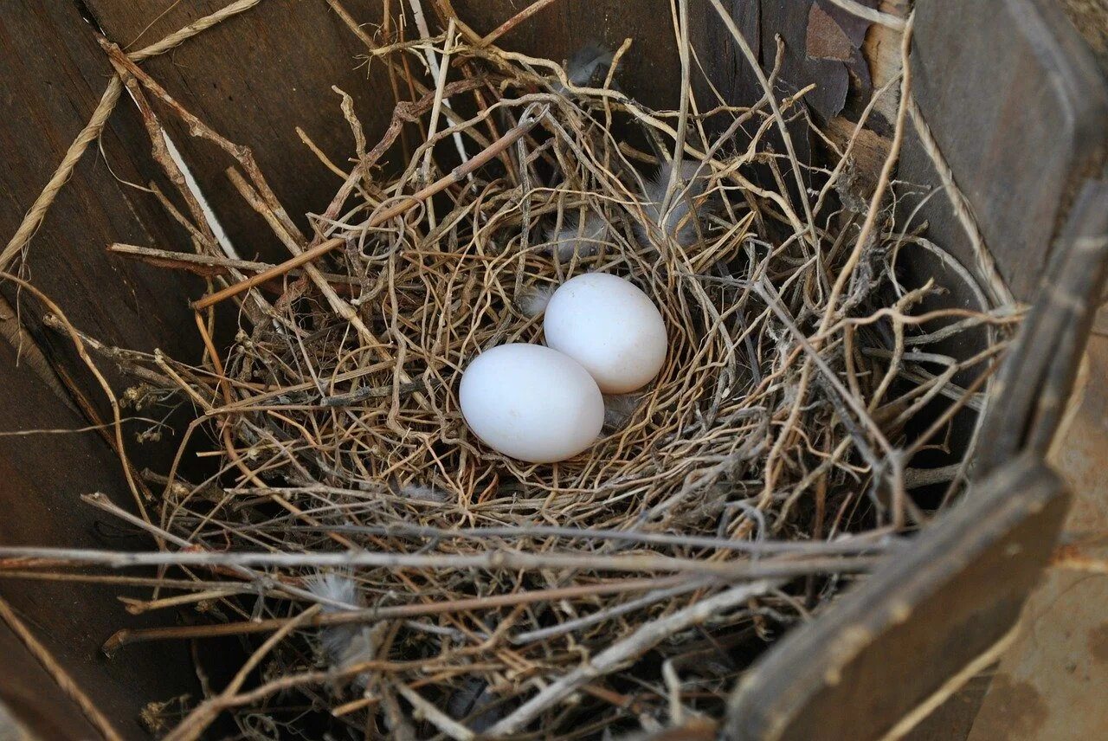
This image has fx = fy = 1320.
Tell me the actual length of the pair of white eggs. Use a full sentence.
The longest side of the pair of white eggs is approximately 0.062 m.
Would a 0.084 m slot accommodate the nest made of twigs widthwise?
no
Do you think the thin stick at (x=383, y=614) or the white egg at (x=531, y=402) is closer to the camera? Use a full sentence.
Looking at the thin stick at (x=383, y=614) and the white egg at (x=531, y=402), what sits nearer the lens is the thin stick.
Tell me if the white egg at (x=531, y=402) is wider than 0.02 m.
yes
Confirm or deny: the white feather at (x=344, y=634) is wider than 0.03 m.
no
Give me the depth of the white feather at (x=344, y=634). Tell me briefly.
The depth of the white feather at (x=344, y=634) is 0.320 m.
